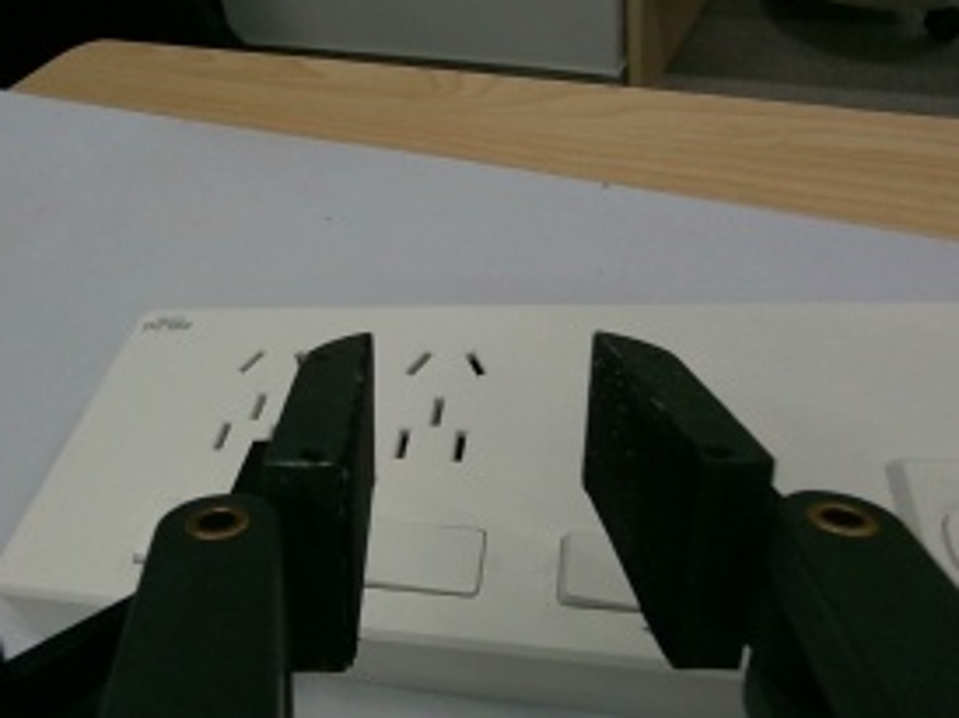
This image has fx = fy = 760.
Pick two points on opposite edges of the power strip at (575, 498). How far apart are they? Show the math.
True size ≈ 8.6 cm
Endpoints: (575, 309), (575, 705)
Size in pixels = 705 - 309 = 396 px
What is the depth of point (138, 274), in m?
0.272
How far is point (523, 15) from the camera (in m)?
1.331
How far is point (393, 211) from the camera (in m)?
0.268
